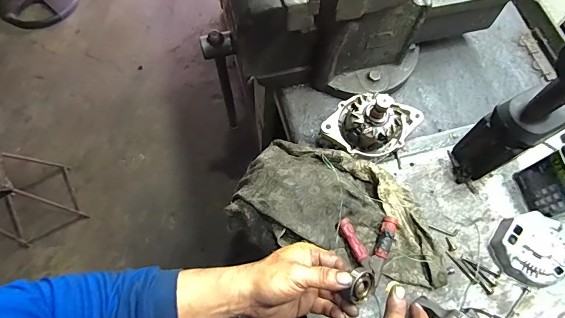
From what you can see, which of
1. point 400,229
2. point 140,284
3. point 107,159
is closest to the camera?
point 140,284

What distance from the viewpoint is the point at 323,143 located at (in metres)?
0.693

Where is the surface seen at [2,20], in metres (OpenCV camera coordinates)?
(-1.458, -0.717, 1.817)

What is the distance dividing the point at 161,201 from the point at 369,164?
1080 mm

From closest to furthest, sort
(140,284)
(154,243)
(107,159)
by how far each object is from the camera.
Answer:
(140,284) → (154,243) → (107,159)

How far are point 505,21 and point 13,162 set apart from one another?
185.9 centimetres

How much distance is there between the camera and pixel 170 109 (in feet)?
5.483

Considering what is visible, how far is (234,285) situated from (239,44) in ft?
1.285

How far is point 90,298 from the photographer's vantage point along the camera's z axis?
35.7 centimetres

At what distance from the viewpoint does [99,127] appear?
5.330 feet

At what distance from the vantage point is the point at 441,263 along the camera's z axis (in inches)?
21.70

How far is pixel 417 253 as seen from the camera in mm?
569

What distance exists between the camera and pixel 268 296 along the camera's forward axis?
0.375 m

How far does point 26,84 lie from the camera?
167.6 cm

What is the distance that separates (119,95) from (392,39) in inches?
56.45

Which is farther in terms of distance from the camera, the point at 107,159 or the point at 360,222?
the point at 107,159

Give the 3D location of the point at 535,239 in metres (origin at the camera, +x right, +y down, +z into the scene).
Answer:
(0.405, 0.129, 0.563)

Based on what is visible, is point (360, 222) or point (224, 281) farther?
point (360, 222)

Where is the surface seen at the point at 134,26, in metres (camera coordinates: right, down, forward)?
(-0.759, -0.676, 1.793)

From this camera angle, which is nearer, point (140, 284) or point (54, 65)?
point (140, 284)

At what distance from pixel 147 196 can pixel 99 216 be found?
20.9 centimetres

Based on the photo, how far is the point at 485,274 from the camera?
57.5cm

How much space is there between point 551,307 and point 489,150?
0.268 meters
